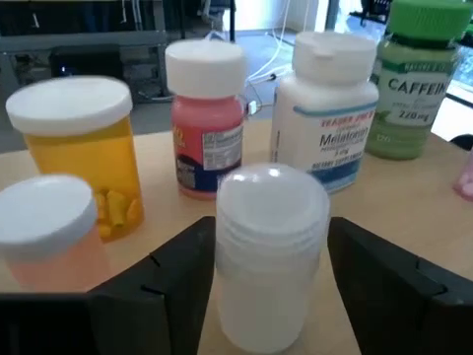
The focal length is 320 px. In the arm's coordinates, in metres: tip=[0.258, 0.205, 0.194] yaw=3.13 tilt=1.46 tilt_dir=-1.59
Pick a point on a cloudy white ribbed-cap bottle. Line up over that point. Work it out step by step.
Cloudy white ribbed-cap bottle: at (264, 246)
Going straight down, the gripper lands at: (272, 236)
Gap right in the image ≈ -0.004 m
Gap up in the image ≈ -0.011 m
Image right, in the arm's axes = (cos(yaw), sin(yaw)) = (cos(3.13), sin(3.13)) = (-1.000, 0.012)
Image up, in the arm's axes = (-sin(yaw), cos(yaw)) = (-0.012, -1.000)
Move = gap right * image right + gap up * image up = -0.004 * (-1.000, 0.012) + (-0.011) * (-0.012, -1.000) = (0.004, 0.011) m
New position = tip + move = (0.258, 0.205) + (0.004, 0.011) = (0.262, 0.216) m
Distance to move = sqrt(0.004^2 + 0.011^2) = 0.012 m
Lined up before the move (within 0.02 m)? 0.012 < 0.02, so yes
